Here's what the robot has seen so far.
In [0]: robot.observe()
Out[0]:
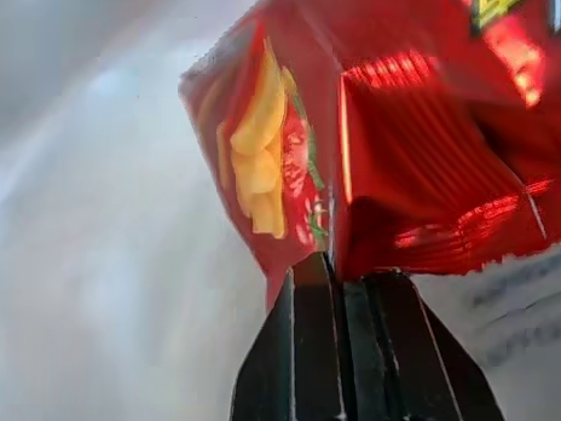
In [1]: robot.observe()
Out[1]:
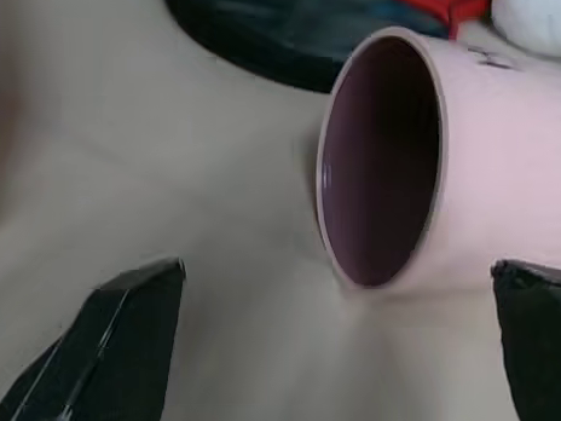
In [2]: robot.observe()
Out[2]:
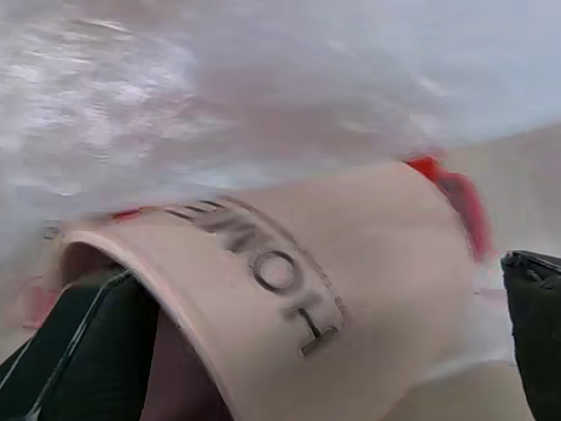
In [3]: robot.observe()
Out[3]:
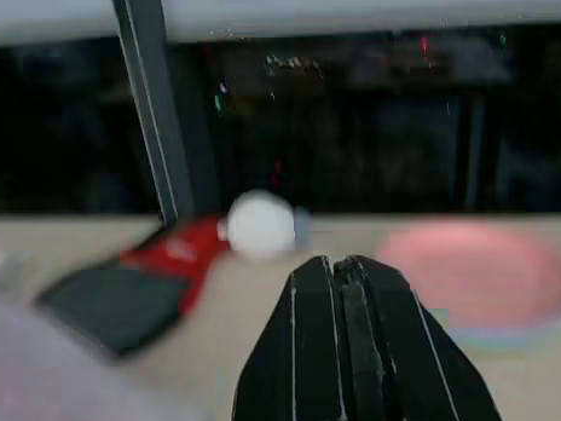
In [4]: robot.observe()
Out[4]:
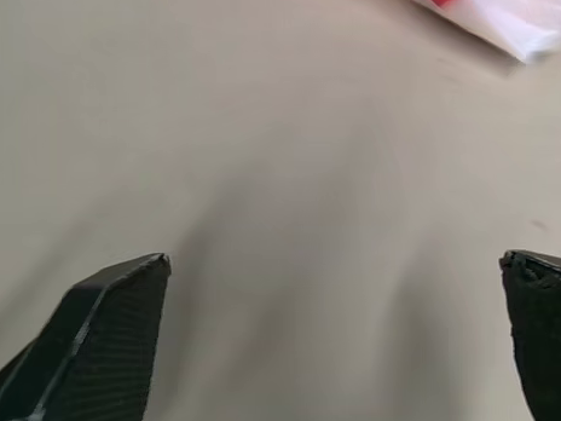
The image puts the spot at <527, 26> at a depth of 19.5 centimeters.
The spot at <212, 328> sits 12.0 centimeters from the camera.
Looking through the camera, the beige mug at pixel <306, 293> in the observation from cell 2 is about 8.9 centimeters away.
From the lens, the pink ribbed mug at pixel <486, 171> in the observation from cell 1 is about 12.1 centimeters away.
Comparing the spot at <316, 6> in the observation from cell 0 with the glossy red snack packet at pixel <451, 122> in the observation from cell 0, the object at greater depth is the spot at <316, 6> in the observation from cell 0.
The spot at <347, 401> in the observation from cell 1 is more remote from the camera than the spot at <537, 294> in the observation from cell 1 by 4.2 centimeters.
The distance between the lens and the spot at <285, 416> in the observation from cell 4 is 10.8 centimeters.
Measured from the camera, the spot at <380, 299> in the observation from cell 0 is 7.1 centimeters away.
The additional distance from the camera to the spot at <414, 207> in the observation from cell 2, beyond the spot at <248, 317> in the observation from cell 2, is 5.0 centimeters.
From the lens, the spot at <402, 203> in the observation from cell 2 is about 12.7 centimeters away.
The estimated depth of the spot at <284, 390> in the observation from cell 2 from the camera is 8.0 centimeters.
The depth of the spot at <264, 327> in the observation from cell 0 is 6.9 centimeters.
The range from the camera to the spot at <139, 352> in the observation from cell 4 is 8.4 centimeters.
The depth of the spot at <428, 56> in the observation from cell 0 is 7.5 centimeters.
